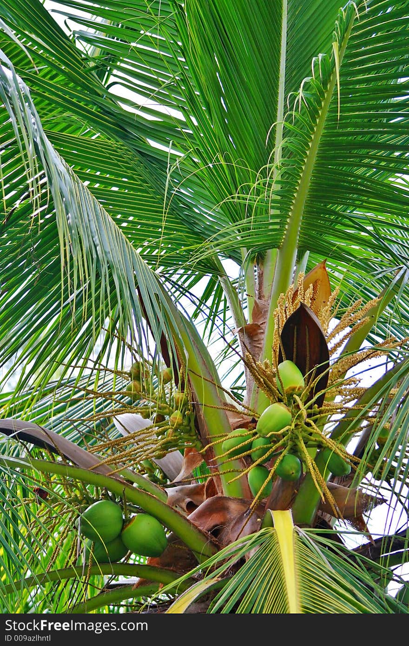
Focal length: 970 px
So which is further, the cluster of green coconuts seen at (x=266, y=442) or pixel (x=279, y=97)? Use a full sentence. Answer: Of the cluster of green coconuts seen at (x=266, y=442) and pixel (x=279, y=97), the more remote from the camera is pixel (x=279, y=97).
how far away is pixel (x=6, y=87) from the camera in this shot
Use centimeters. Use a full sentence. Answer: In this image, the depth of pixel (x=6, y=87) is roughly 362.1 centimeters.
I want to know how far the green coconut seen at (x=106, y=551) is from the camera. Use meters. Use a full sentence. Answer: The green coconut seen at (x=106, y=551) appears at a camera distance of 4.334 meters.
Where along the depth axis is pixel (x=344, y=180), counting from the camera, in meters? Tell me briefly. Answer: Looking through the camera, pixel (x=344, y=180) is about 4.685 meters away.
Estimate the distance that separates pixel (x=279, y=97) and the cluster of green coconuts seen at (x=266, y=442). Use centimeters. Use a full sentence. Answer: As the crow flies, pixel (x=279, y=97) to the cluster of green coconuts seen at (x=266, y=442) is 194.4 centimeters.
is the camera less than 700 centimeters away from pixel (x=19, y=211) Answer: yes
